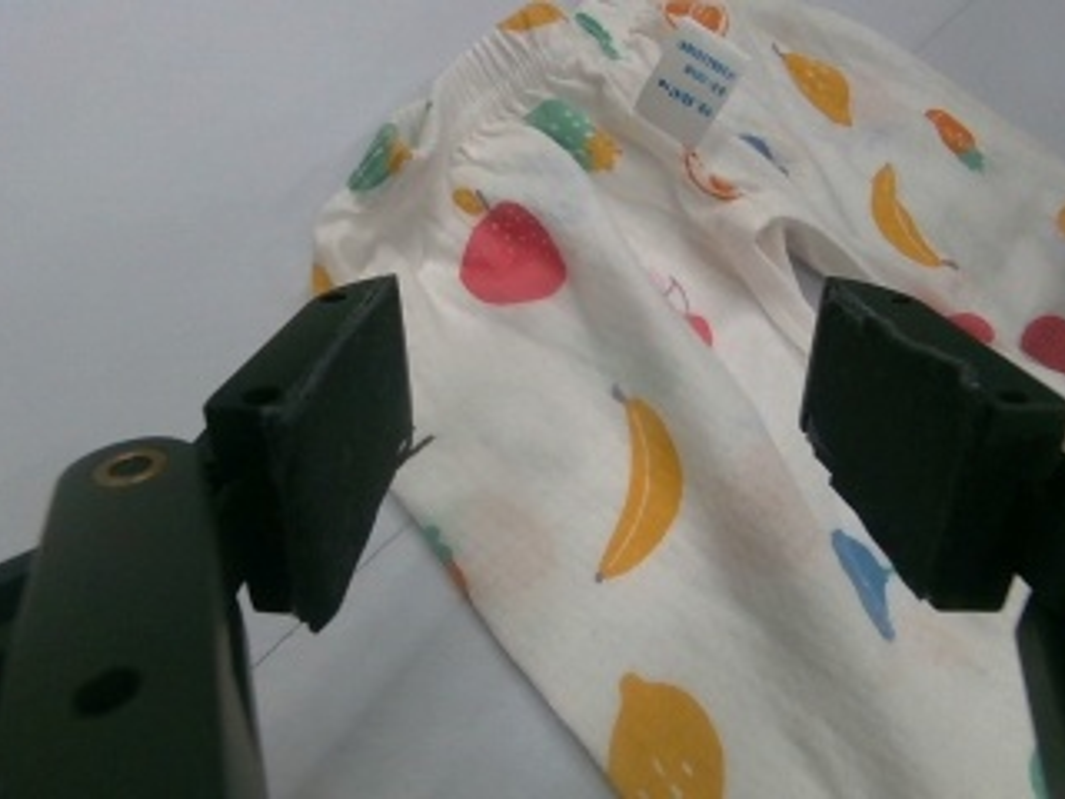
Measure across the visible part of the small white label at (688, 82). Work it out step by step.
True size ~ 1.9 cm
Edges: (657, 67), (723, 100)
Apparent size = sqrt((723 - 657)**2 + (100 - 67)**2) = 74 px
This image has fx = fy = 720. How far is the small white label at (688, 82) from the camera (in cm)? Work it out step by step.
Distance = focal length * true size / apparent size = 720 * 1.9 / 74 = 18.5 cm
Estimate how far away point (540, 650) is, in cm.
15.2
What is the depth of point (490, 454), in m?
0.170
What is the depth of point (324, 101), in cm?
20.9
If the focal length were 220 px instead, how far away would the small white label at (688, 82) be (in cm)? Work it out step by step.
Distance = focal length * true size / apparent size = 220 * 1.9 / 74 = 5.6 cm
